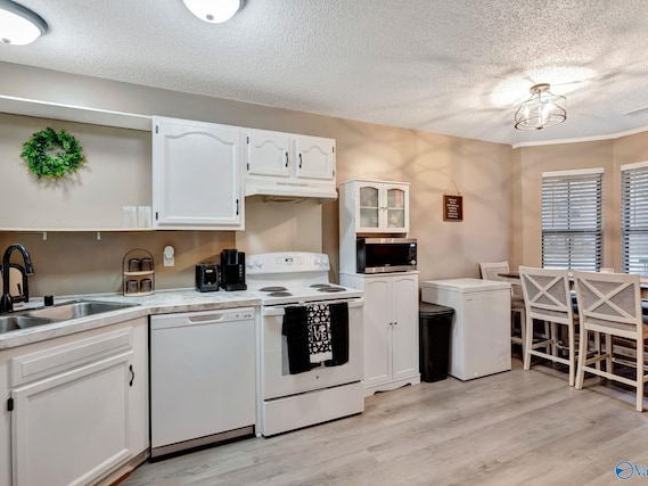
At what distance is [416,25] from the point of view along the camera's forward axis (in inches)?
77.0

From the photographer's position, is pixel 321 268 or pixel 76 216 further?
pixel 321 268

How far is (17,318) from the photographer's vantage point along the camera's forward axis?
74.8 inches

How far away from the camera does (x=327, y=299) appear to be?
2.52 metres

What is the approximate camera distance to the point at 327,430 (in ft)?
7.95

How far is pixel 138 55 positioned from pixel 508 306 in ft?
12.4

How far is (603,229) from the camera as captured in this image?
4149 millimetres

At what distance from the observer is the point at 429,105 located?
10.2ft

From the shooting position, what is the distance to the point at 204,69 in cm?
242

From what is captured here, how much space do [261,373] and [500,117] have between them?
10.7ft

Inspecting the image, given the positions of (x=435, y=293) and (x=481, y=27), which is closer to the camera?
(x=481, y=27)

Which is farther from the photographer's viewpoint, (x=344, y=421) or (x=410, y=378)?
(x=410, y=378)

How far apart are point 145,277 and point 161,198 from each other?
0.63 m

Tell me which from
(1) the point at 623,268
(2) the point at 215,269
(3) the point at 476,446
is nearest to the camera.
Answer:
(3) the point at 476,446

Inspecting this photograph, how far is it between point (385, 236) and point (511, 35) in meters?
1.86

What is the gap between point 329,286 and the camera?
9.65ft

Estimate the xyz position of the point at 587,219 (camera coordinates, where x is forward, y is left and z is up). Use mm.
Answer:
(4209, -3192, 290)

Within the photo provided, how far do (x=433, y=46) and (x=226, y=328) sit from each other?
2.23 metres

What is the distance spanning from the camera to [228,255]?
2658 mm

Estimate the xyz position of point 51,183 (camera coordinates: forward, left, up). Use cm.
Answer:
(237, 189, 41)

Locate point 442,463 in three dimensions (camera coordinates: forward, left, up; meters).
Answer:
(2.06, -0.70, -1.32)

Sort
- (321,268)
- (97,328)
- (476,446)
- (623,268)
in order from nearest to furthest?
(97,328)
(476,446)
(321,268)
(623,268)

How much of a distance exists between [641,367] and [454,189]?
230 centimetres
